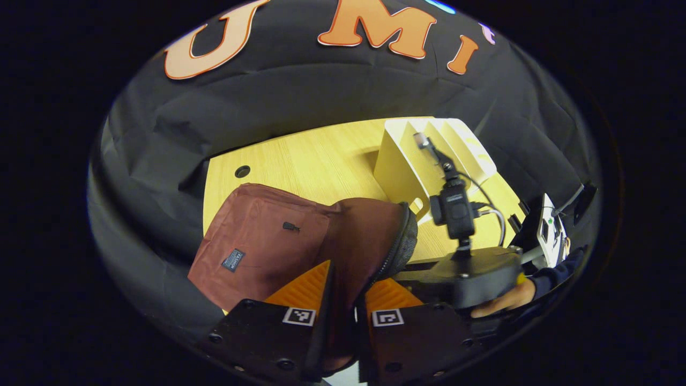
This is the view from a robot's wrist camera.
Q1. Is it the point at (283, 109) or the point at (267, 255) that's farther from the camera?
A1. The point at (283, 109)

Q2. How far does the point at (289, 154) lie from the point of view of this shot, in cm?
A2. 54.3 cm

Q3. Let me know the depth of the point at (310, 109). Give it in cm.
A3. 50.5 cm

